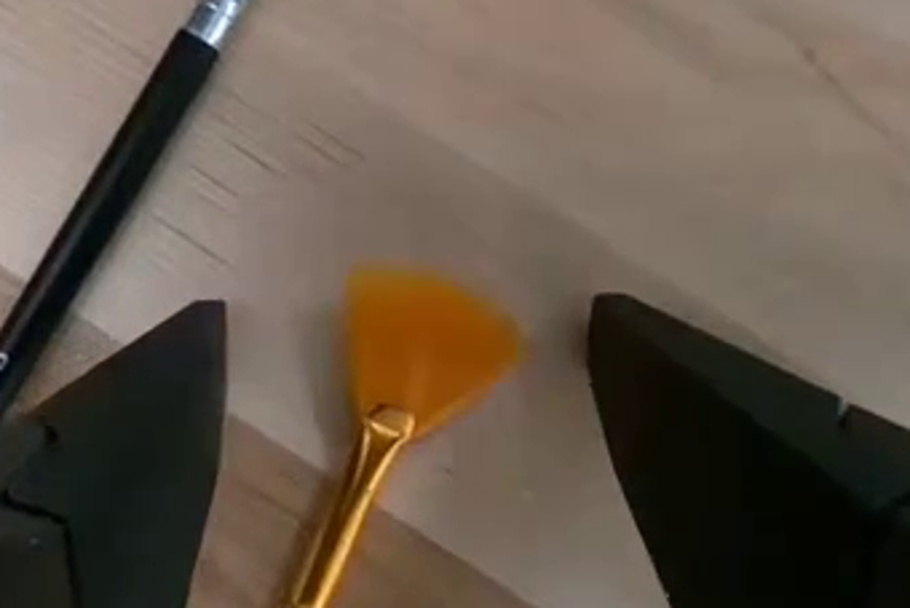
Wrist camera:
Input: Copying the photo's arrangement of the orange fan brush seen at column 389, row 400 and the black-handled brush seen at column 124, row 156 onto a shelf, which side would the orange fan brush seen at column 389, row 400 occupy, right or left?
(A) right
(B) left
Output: A
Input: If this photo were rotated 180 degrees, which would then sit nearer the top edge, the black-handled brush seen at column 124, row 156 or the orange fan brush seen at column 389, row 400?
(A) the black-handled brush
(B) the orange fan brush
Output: B
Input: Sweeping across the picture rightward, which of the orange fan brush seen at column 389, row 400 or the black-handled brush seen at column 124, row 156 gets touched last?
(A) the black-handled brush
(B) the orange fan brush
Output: B
